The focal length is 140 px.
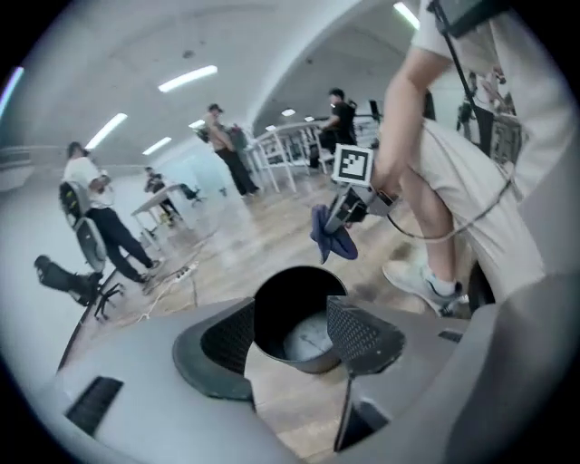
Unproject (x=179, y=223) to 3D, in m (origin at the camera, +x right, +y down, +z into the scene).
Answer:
(-2.599, -0.187, 2.684)

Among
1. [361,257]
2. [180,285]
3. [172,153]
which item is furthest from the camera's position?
[172,153]

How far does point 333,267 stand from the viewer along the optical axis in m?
0.621

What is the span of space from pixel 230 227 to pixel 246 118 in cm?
375.9

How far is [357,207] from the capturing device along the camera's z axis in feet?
0.958

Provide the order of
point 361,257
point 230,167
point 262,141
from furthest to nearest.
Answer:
point 230,167 → point 262,141 → point 361,257

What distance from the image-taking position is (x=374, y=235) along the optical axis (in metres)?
0.699

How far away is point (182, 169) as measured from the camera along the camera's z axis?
136.02 inches

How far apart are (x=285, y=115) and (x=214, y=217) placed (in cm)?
290.4

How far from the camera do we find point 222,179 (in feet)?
12.987

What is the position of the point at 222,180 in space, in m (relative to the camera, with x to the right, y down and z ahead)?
(-2.200, -1.619, 3.970)

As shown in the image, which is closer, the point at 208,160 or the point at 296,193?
the point at 296,193

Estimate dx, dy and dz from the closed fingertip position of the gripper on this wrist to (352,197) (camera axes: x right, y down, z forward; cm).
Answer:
(11.5, -12.2, 14.6)

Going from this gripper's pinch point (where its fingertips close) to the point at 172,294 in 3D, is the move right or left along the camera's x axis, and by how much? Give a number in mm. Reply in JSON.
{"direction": "left", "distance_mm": 877}

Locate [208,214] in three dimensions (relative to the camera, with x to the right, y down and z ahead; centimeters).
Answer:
(-152.9, -31.7, 231.2)

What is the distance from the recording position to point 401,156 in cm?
20.7

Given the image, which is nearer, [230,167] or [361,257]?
[361,257]

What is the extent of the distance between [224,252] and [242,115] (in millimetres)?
4228

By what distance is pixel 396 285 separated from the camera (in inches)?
17.02

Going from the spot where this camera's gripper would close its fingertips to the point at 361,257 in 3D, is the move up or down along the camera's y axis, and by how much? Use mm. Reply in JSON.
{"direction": "down", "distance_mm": 74}

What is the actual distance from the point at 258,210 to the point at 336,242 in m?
1.385

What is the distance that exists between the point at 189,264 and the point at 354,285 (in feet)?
4.235

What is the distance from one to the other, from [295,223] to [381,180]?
0.852 m

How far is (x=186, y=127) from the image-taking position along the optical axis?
9.619 ft

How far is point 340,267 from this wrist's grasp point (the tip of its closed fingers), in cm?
55.8

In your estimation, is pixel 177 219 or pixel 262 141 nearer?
pixel 262 141

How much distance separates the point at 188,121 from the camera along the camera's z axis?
2.869 metres
